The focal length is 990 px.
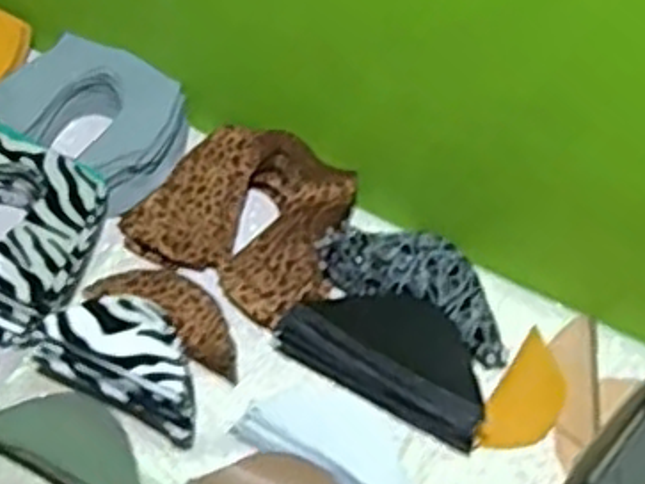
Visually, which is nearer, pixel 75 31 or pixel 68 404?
pixel 68 404

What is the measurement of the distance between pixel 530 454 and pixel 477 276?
0.447ft

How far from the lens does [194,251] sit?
0.758 metres

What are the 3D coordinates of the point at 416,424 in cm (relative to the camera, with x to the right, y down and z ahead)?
(6.0, 12.3, 70.8)

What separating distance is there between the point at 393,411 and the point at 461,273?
124 millimetres

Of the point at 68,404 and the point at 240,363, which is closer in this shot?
the point at 68,404

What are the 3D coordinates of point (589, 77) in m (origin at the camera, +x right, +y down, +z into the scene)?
(0.156, -0.100, 0.624)

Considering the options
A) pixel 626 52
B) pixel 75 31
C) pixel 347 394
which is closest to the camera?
pixel 626 52

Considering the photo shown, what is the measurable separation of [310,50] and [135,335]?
24.5cm

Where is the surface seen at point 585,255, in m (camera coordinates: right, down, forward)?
(0.180, 0.007, 0.739)

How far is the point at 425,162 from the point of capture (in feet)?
2.475

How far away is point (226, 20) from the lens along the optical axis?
0.740 m

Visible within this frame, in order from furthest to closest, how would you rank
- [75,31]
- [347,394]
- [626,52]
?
1. [75,31]
2. [347,394]
3. [626,52]

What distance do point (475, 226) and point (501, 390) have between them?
123 millimetres

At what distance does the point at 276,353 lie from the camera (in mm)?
736

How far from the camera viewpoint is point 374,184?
0.796 metres

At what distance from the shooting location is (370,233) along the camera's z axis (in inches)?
30.43

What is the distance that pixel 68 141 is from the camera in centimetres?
81.2

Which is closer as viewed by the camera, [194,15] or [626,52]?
[626,52]

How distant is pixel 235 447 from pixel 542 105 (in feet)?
0.997

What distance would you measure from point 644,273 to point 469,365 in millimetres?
133

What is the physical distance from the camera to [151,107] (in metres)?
0.808

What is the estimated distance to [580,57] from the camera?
24.28 inches
